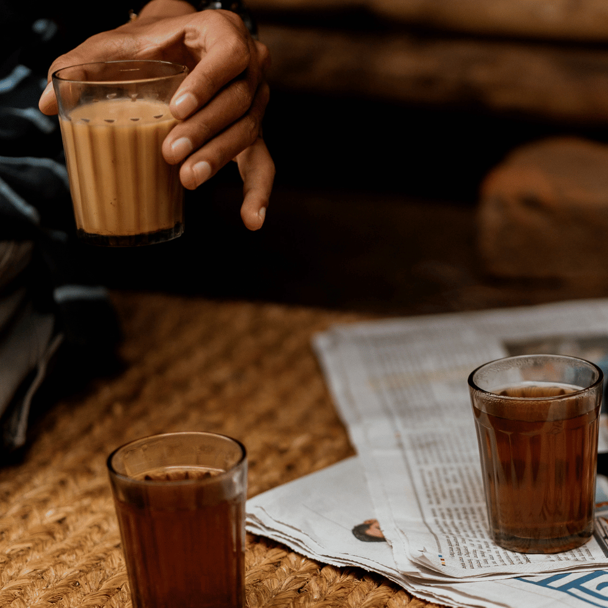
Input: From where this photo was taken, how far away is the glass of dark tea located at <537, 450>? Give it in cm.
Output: The camera is 70.1 centimetres from the glass of dark tea located at <537, 450>.
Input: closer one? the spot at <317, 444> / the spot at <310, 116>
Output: The closer one is the spot at <317, 444>.
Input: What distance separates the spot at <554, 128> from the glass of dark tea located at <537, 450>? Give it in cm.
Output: ~57.2 centimetres
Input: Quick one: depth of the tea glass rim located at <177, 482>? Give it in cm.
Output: I'd say 64.5 centimetres.
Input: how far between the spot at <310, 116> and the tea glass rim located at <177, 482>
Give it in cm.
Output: Around 81.4 centimetres, point to point.
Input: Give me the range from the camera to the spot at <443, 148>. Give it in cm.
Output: I'd say 139.7 centimetres.
